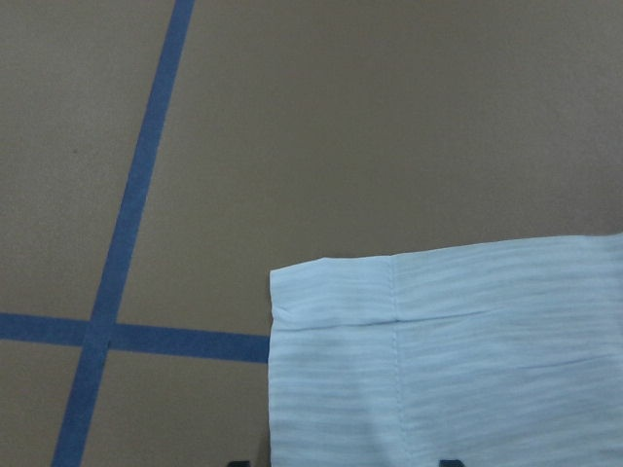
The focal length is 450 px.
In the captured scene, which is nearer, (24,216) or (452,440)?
(452,440)

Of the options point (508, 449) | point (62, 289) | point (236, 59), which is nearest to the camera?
point (508, 449)

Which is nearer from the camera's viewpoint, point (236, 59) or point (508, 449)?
point (508, 449)

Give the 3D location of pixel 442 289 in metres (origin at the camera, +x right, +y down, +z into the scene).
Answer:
(0.051, 0.021, 0.176)

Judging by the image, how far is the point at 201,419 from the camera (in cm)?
15.9

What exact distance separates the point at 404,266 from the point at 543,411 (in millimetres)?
70

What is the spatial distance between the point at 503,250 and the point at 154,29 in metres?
0.197

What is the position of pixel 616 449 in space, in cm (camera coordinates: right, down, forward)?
(10.4, 7.3, 15.3)

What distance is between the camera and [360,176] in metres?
0.196

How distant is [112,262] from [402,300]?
116mm

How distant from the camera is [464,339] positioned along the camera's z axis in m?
0.168

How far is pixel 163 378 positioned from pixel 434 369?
0.099 meters

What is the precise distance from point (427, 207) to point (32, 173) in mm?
171

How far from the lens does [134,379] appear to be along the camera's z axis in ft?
0.539

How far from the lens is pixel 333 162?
199 millimetres

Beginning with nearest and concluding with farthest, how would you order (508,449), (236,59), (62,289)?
(508,449)
(62,289)
(236,59)

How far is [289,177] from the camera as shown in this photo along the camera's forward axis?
0.196 metres

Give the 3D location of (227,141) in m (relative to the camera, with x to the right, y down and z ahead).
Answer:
(-0.038, -0.042, 0.203)

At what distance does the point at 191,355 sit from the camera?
0.168 meters

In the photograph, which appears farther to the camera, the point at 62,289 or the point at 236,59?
the point at 236,59

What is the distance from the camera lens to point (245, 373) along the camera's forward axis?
6.51 inches

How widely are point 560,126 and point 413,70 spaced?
0.236 feet

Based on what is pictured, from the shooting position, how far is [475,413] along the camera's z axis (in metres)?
0.158
